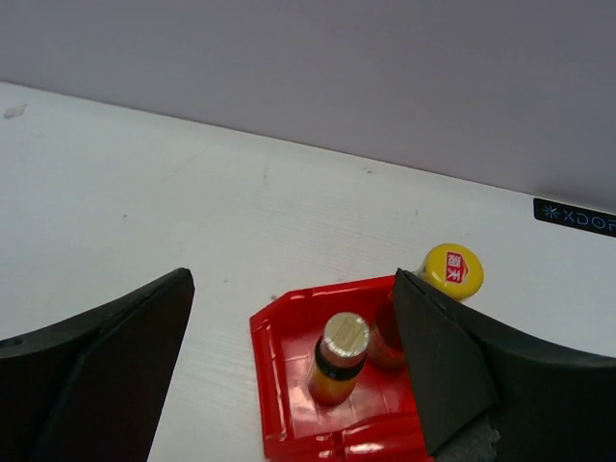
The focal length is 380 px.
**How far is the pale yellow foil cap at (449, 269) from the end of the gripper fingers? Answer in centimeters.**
Close to 10.2 centimeters.

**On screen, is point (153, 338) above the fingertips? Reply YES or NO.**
NO.

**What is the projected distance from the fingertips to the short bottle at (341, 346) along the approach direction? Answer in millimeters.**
Approx. 11 millimeters.

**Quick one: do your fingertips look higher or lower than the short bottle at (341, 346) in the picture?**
In the picture, the fingertips appear higher than the short bottle at (341, 346).

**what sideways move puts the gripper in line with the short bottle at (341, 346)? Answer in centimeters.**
It comes to 2.6 centimeters to the right.

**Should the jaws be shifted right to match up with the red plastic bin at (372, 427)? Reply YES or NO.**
YES

